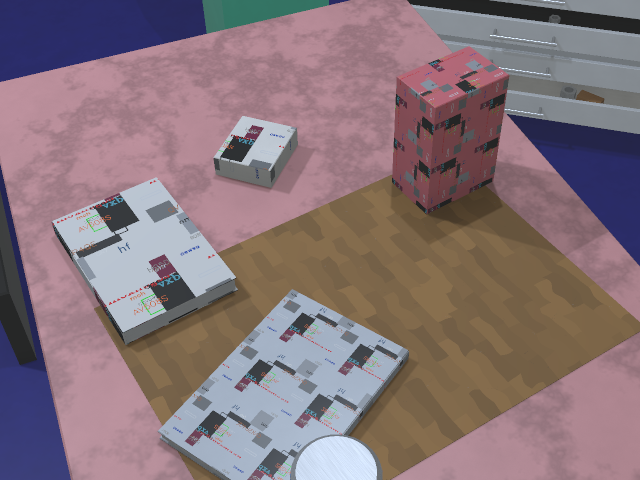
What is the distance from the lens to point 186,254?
938 millimetres

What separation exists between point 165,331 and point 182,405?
0.326 ft

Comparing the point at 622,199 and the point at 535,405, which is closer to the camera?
the point at 535,405

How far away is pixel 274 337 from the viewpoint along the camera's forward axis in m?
0.869

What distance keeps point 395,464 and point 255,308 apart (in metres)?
0.220

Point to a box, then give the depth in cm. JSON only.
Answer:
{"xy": [256, 151], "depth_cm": 103.8}

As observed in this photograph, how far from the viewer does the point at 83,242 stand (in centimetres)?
95.3

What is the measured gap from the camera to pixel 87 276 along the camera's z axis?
36.20 inches

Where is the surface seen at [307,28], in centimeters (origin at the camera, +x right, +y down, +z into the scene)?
(-1.7, -29.4, 126.0)

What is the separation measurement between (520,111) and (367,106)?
52.56 inches

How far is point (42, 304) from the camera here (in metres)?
0.921

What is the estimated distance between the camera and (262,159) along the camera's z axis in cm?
102.8

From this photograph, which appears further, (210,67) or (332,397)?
(210,67)

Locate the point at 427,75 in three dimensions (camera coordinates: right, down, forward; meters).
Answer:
(0.110, -0.168, 0.928)

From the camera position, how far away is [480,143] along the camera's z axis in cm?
97.2

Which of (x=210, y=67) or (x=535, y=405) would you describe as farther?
(x=210, y=67)

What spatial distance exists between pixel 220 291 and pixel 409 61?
46.0 centimetres

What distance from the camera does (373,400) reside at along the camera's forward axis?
82.5 cm
